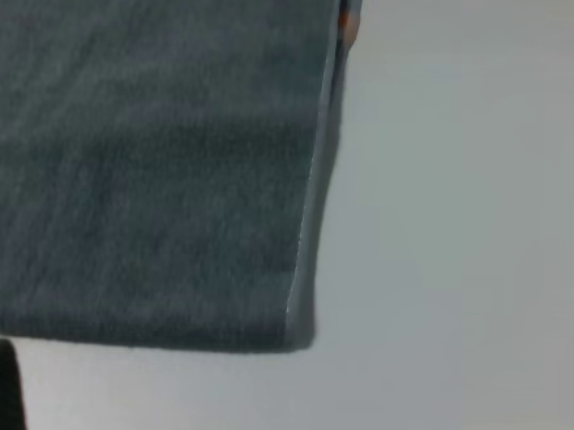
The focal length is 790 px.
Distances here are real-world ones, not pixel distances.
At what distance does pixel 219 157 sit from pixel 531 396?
22.4cm

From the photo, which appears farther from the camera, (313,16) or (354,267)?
(313,16)

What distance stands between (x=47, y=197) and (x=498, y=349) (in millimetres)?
270

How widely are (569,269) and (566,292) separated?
0.59 inches

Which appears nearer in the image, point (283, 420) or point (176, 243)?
point (283, 420)

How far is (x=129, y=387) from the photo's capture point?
404 millimetres

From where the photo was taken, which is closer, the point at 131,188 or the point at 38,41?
the point at 131,188

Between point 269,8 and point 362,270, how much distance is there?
0.758 ft

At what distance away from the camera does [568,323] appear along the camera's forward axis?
0.410 meters

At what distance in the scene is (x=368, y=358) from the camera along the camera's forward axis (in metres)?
0.405

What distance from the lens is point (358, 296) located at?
16.83 inches

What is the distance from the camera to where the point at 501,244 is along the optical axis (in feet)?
1.450

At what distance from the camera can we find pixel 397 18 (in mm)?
563

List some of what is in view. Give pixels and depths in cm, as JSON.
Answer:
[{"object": "side hem", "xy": [321, 158], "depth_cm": 47.9}]

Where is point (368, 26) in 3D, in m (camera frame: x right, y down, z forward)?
(0.058, -0.134, 0.559)

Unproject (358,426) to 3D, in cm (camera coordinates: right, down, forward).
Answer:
(3.4, 10.1, 38.4)

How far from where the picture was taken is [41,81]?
1.755 ft

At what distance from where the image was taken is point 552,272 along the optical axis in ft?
1.407
